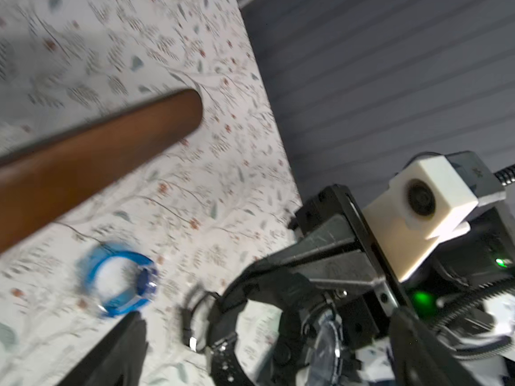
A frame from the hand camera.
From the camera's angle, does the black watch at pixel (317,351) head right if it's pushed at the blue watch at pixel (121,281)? No.
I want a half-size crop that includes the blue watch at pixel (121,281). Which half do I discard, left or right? Right.
